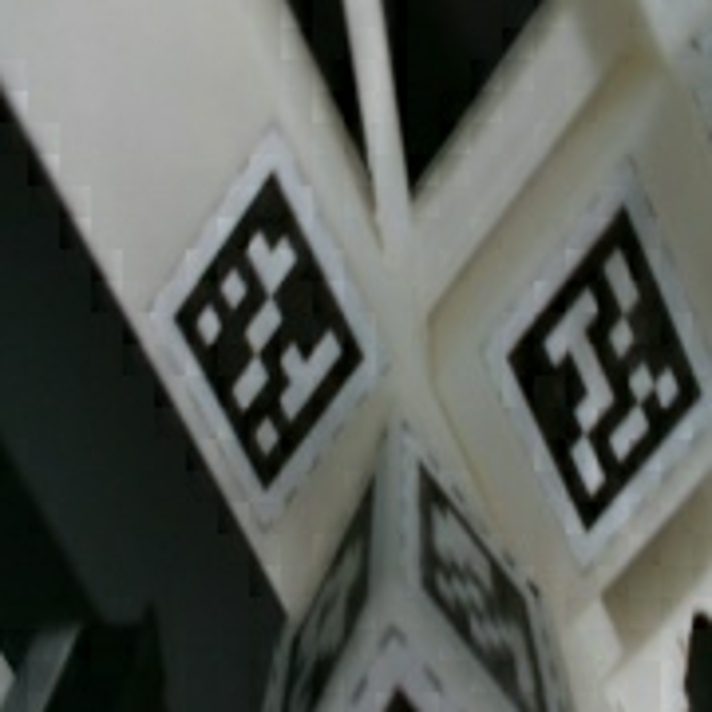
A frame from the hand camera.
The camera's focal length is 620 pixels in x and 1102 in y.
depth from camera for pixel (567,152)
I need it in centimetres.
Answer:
8.9 centimeters.
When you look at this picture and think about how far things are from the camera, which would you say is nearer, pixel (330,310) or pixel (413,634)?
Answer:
Pixel (413,634).
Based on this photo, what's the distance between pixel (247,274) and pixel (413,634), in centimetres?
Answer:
4.1 centimeters.
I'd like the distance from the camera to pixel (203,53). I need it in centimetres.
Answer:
8.4 centimeters.
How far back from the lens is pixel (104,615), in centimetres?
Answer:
21.7 centimeters.
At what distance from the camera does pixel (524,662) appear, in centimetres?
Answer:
7.7 centimeters.
